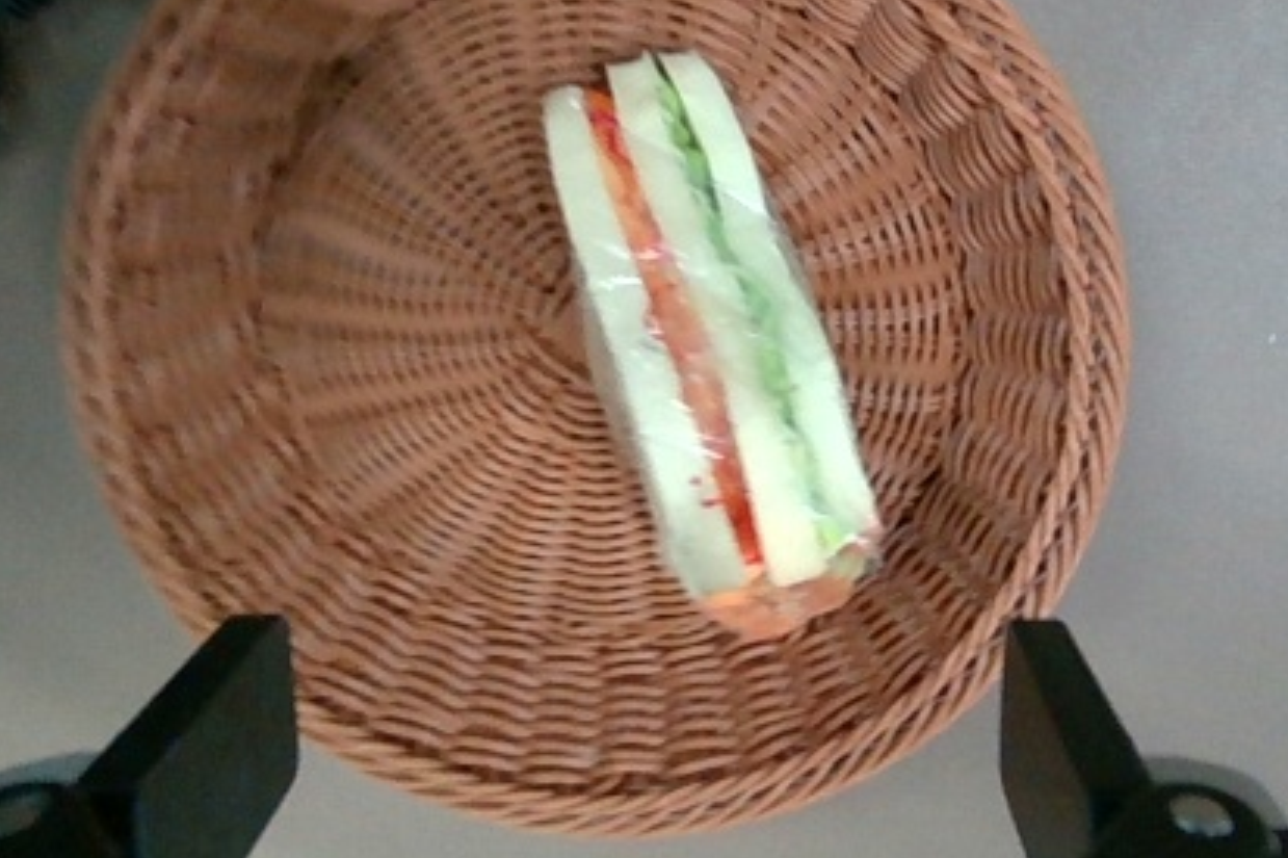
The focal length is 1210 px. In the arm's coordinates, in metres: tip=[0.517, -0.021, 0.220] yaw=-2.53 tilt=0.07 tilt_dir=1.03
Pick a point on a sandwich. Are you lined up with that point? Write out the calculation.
Sandwich: pixel (703, 335)
Going straight down, the gripper lands at: (724, 381)
Gap right in the picture ≈ -0.006 m
Gap up in the picture ≈ 0.008 m
Picture right, in the arm's axes = (cos(yaw), sin(yaw)) = (cos(-2.53), sin(-2.53)) = (-0.819, -0.574)
Picture up, in the arm's axes = (-sin(yaw), cos(yaw)) = (0.574, -0.819)
Move = gap right × picture right + gap up × picture up = -0.006 × (-0.819, -0.574) + 0.008 × (0.574, -0.819) = (0.010, -0.003) m
Target = tip + move = (0.517, -0.021) + (0.010, -0.003) = (0.527, -0.024) m
Length of the move = √(0.010² + (-0.003)²) = 0.010 m
Lined up (within 0.02 m)? 0.010 < 0.02, so yes
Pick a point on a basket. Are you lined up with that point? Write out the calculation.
Basket: pixel (304, 516)
Going straight down, the gripper lands at: (724, 381)
Gap right in the picture ≈ -0.142 m
Gap up in the picture ≈ -0.072 m
Picture right, in the arm's axes = (cos(yaw), sin(yaw)) = (cos(-2.53), sin(-2.53)) = (-0.819, -0.574)
Picture up, in the arm's axes = (-sin(yaw), cos(yaw)) = (0.574, -0.819)
Move = gap right × picture right + gap up × picture up = -0.142 × (-0.819, -0.574) + (-0.072) × (0.574, -0.819) = (0.075, 0.140) m
Target = tip + move = (0.517, -0.021) + (0.075, 0.140) = (0.592, 0.119) m
Length of the move = √(0.075² + 0.140²) = 0.159 m
Lined up (within 0.02 m)? 0.159 ≥ 0.02, so no
